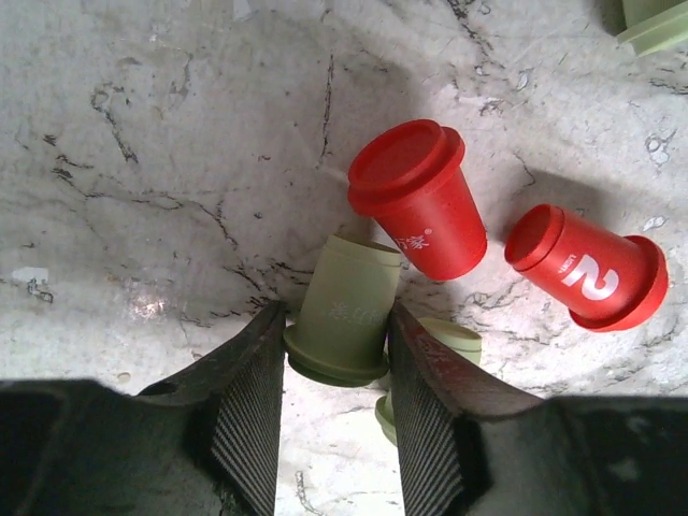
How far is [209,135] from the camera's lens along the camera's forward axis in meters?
0.13

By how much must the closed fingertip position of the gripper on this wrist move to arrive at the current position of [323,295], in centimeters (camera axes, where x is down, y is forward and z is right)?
(-0.7, -2.0, 0.0)

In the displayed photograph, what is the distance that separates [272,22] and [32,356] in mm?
137

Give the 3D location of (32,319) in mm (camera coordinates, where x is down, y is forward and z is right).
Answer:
(20, 141, -105)

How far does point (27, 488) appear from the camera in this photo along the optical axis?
0.03m

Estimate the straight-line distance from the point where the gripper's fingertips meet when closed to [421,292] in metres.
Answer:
0.04

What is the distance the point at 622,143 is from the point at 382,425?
13.2 cm

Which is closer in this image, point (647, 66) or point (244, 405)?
point (244, 405)

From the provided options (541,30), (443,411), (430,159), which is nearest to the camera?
(443,411)

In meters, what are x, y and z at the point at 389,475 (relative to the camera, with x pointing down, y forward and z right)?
(0.096, 0.186, 0.020)

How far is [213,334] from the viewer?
15.2 centimetres

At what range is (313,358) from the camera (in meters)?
0.13

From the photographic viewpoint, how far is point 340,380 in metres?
0.13

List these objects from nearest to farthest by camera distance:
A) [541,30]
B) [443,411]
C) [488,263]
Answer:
[443,411] → [541,30] → [488,263]

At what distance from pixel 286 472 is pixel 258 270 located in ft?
0.30

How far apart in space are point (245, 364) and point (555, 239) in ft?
0.33

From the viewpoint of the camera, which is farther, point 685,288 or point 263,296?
point 685,288

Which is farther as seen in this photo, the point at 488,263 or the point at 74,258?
the point at 488,263

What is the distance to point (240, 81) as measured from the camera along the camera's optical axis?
0.13 m

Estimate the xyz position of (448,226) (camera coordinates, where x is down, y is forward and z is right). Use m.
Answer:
(-0.010, 0.121, 0.030)

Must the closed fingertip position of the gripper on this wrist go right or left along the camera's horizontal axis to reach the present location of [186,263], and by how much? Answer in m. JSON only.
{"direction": "left", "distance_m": 0.047}

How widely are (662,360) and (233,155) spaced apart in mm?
201

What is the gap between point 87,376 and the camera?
0.494 ft

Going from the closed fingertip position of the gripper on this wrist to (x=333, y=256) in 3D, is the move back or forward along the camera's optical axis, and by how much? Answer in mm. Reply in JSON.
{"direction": "back", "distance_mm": 20}

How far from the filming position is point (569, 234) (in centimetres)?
13.1

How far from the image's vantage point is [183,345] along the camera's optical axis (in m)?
0.15

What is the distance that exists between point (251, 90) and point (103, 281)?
0.08 metres
